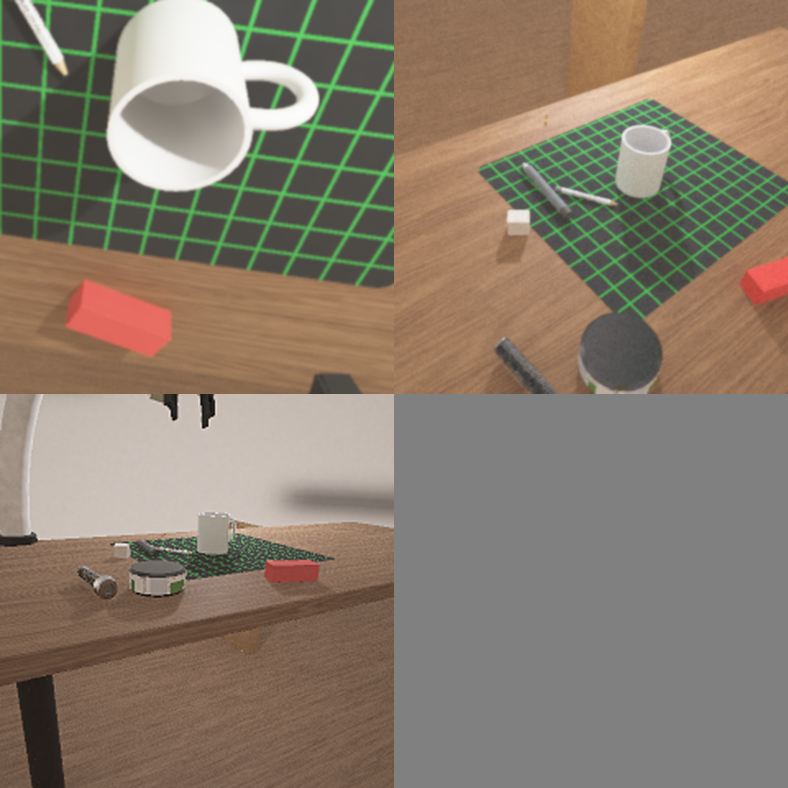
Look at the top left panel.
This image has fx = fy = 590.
1. camera to the mug at pixel x=186, y=113 distance pls
A. 0.716 metres
B. 0.373 metres
B.
2. The surface at x=213, y=317 closer than 1 metre to the lens?
A. Yes
B. No
A.
3. What distance separates the surface at x=98, y=372 from the camera?
A. 4.594 metres
B. 19.542 metres
C. 2.227 metres
D. 9.475 metres
C.
4. Identify the one closer to the camera: the surface at x=67, y=128 or the surface at x=320, y=213.
A. the surface at x=320, y=213
B. the surface at x=67, y=128
B.
5. distance from camera to the surface at x=9, y=328?
A. 0.964 metres
B. 0.540 metres
B.
6. Let me check the distance from the mug at pixel x=186, y=113 to the surface at x=57, y=118.
A. 0.022 metres
B. 0.170 metres
C. 0.086 metres
D. 0.043 metres
C.
7. Is the surface at x=89, y=229 nearer to the camera than the surface at x=57, y=118, or the other way round?
A. the surface at x=89, y=229
B. the surface at x=57, y=118
B.
